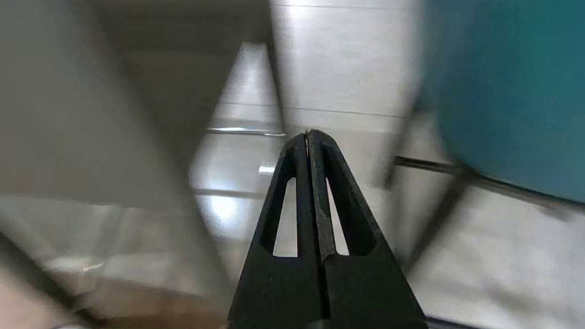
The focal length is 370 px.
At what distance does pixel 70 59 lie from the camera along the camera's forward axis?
19.6cm

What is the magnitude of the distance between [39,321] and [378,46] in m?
1.271

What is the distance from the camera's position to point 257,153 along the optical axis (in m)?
1.050

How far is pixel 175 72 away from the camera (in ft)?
1.212

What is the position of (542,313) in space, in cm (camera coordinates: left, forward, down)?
(-49.7, 76.4, 29.7)

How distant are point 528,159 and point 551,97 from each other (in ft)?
0.226

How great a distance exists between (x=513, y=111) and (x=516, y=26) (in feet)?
0.205

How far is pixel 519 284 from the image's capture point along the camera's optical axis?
2.628ft

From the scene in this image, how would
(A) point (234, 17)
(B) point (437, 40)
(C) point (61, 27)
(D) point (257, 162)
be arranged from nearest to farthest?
(C) point (61, 27)
(B) point (437, 40)
(A) point (234, 17)
(D) point (257, 162)

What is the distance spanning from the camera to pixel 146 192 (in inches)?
12.11

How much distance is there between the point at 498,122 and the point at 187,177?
0.807 ft

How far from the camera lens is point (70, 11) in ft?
0.593

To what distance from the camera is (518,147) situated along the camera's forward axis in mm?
271

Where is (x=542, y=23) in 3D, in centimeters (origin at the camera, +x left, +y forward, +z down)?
(-12.7, 19.1, -7.2)

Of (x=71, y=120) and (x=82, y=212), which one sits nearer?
(x=71, y=120)

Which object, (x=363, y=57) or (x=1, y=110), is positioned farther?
(x=363, y=57)

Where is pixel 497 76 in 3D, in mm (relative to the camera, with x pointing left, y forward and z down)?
(-125, 231, -54)

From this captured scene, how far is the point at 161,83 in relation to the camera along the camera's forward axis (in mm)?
359

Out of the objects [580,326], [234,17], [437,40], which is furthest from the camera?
[580,326]

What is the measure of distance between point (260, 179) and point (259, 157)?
0.073m

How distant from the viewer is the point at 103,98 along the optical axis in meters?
0.222

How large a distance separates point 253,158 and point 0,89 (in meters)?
0.825

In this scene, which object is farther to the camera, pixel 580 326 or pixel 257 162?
pixel 257 162
